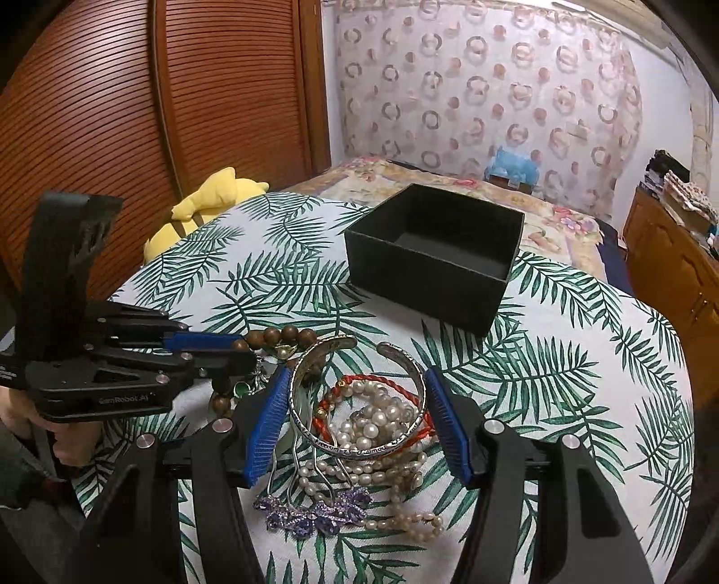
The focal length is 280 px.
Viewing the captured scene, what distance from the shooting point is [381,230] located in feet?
0.855

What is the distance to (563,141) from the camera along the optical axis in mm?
1234

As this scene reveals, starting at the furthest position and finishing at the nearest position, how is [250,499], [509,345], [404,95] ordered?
[404,95] > [509,345] > [250,499]

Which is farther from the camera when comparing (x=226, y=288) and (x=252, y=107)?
(x=252, y=107)

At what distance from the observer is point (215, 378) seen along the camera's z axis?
6.16 inches

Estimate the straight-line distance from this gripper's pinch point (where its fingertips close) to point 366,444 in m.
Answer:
0.038

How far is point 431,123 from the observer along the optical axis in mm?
1665

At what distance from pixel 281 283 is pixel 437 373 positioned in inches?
7.50

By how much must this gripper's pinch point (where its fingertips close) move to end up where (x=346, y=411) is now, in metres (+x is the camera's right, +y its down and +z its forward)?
(-0.008, 0.031, 0.035)

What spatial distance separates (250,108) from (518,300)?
3.825 feet

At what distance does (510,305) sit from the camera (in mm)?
218

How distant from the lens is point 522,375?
169 millimetres

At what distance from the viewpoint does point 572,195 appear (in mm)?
1389

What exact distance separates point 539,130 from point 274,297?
6.699 ft

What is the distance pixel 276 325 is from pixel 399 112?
6.951 feet

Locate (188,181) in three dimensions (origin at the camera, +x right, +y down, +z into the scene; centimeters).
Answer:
(-59.7, -42.9, 77.2)

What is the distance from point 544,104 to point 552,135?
8.95 inches

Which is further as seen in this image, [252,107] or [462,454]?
[252,107]

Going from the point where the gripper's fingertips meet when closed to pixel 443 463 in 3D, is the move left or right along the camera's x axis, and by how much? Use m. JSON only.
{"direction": "right", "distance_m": 0.048}

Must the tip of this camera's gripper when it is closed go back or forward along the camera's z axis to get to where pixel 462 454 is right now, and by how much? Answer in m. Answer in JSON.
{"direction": "back", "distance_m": 0.060}

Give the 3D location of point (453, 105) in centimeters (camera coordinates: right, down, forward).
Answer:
(66.9, -139.1, 150.0)

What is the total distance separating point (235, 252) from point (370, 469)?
0.282 m

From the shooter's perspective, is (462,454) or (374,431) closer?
(462,454)

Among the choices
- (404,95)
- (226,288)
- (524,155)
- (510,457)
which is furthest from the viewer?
(404,95)

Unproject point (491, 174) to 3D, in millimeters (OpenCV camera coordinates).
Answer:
(924, -889, 1604)

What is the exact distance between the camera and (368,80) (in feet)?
5.325

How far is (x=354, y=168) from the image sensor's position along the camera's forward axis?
1.294m
